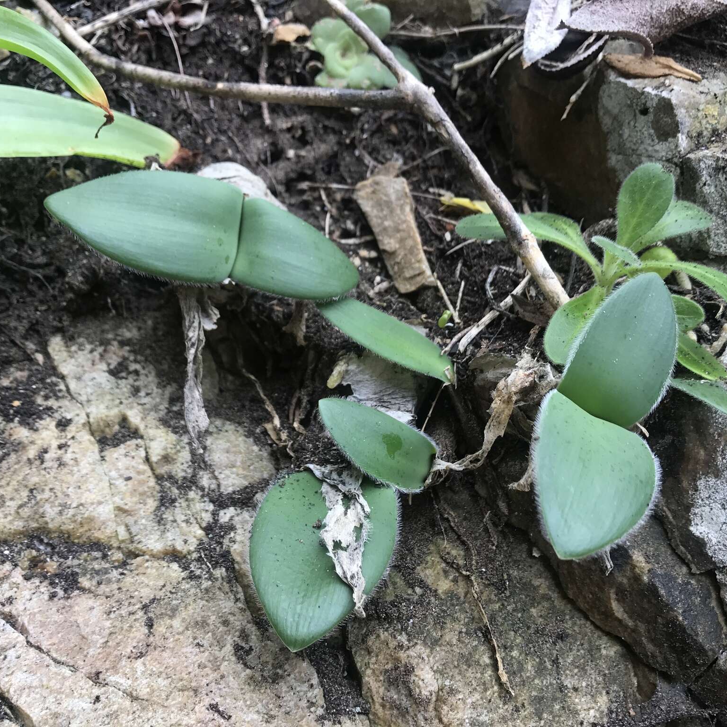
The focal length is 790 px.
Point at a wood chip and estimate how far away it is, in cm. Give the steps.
Pixel: (650, 67)
Opposite edges: (605, 60), (702, 76)
Span in the image = sqrt((702 - 605)^2 + (76 - 60)^2) = 98 px
Actual span ≈ 3.8 cm
Distance = focal length * actual span / span in the image = 790 * 3.8 / 98 = 30.6 cm
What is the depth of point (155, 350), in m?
0.313
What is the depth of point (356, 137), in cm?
36.5
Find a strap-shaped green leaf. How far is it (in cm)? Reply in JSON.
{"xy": [38, 126], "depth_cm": 29.0}
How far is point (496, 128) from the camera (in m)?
0.372
